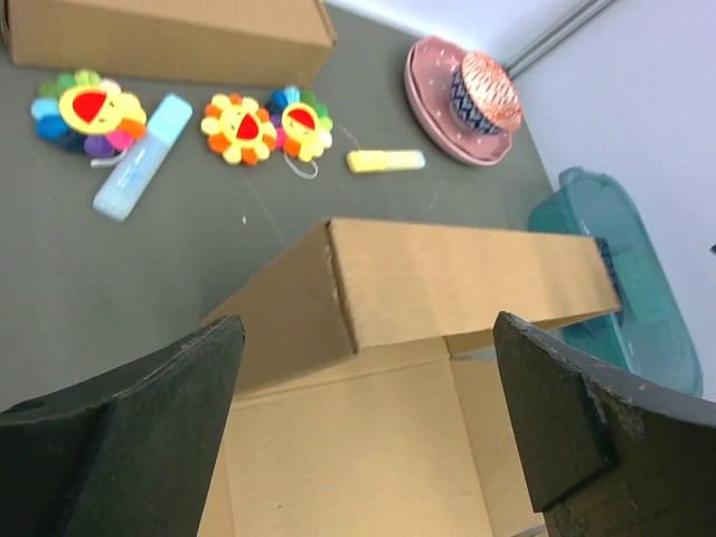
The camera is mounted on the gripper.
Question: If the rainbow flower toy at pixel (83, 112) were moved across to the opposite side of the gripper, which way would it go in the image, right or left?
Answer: right

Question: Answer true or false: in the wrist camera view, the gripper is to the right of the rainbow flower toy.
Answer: true

